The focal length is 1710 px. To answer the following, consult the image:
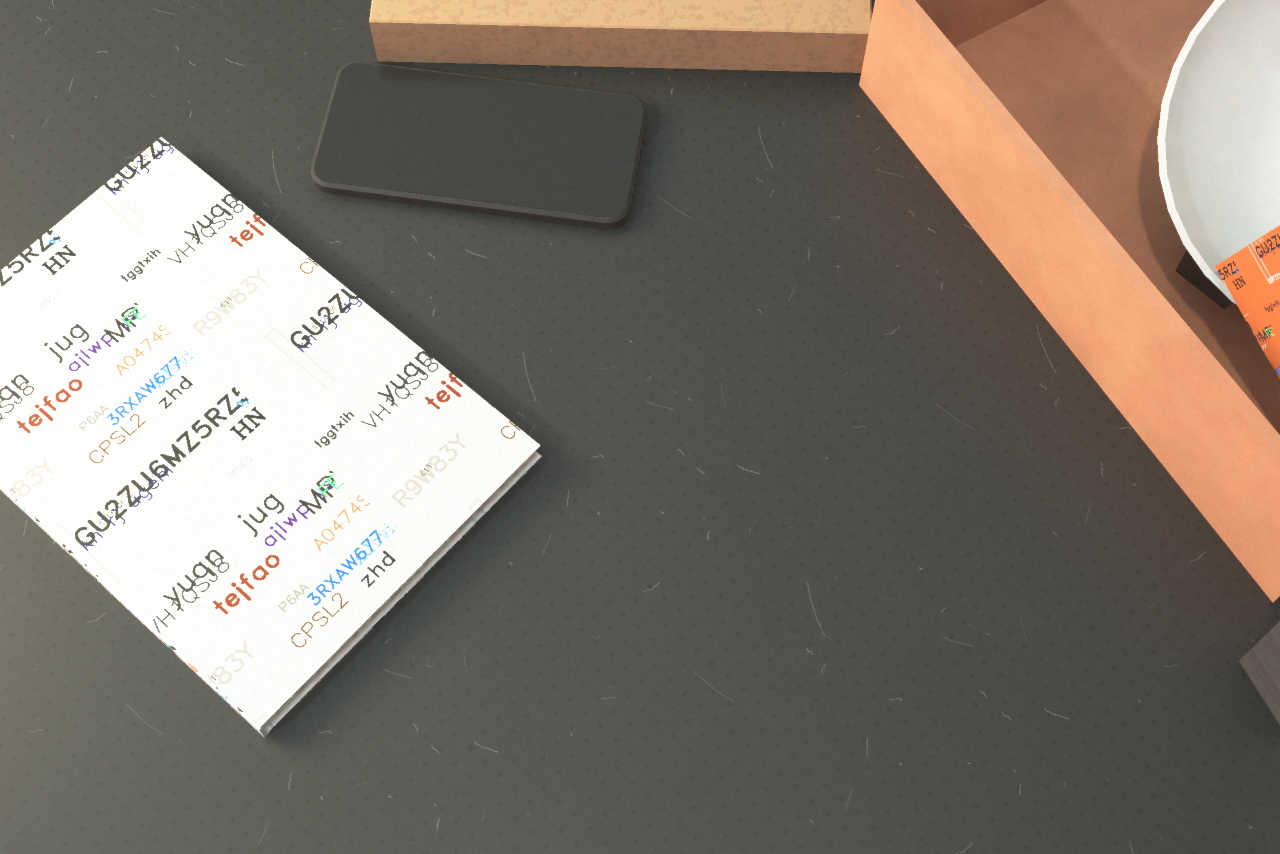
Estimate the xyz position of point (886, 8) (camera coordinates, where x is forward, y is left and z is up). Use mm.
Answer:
(745, -107, 182)

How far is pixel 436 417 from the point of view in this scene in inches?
28.28

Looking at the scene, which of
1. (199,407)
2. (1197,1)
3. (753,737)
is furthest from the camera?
(1197,1)

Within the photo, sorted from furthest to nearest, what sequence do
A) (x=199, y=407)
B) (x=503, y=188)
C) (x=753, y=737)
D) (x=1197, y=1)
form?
(x=1197, y=1)
(x=503, y=188)
(x=199, y=407)
(x=753, y=737)

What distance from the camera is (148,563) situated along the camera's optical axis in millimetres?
690

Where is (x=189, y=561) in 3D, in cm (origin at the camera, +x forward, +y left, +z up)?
(69.1, 18.2, -5.4)

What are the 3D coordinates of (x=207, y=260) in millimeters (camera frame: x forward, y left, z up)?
(751, 190, 73)

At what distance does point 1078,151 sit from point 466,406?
0.306 meters

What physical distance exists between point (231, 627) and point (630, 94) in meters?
0.310

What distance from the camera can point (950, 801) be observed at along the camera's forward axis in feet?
2.168

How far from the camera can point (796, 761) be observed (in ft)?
2.190

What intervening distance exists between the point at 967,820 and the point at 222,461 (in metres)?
0.333

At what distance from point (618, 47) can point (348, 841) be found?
0.378 metres

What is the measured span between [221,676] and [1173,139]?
444 millimetres

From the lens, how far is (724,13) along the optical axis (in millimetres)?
786

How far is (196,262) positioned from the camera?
751mm

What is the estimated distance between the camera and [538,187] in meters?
0.772

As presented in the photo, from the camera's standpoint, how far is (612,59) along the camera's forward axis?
805 millimetres

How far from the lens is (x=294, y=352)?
732 millimetres

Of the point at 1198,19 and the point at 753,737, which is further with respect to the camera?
the point at 1198,19

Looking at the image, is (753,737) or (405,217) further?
(405,217)

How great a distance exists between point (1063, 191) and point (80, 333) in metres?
0.417
